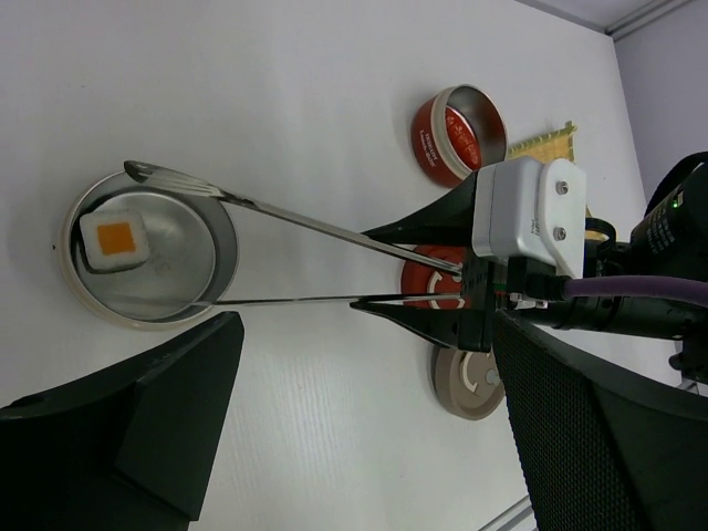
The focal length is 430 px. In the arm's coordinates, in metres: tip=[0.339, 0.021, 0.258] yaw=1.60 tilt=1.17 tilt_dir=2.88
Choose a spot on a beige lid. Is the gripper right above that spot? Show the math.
Beige lid: at (468, 384)
Going straight down, the gripper lands at: (201, 343)
Error right in the picture: about 0.282 m
Error up in the picture: about -0.041 m
Picture right, in the arm's axes = (cos(yaw), sin(yaw)) = (cos(1.60), sin(1.60)) = (-0.029, 1.000)
Picture up, in the arm's axes = (-sin(yaw), cos(yaw)) = (-1.000, -0.029)
Move = error right * picture right + error up * picture up = 0.282 * (-0.029, 1.000) + (-0.041) * (-1.000, -0.029) = (0.033, 0.283) m
New position = tip + move = (0.339, 0.021) + (0.033, 0.283) = (0.372, 0.304) m
Length of the move = sqrt(0.033^2 + 0.283^2) = 0.285 m
Lined up (within 0.02 m)? 0.285 >= 0.02, so no
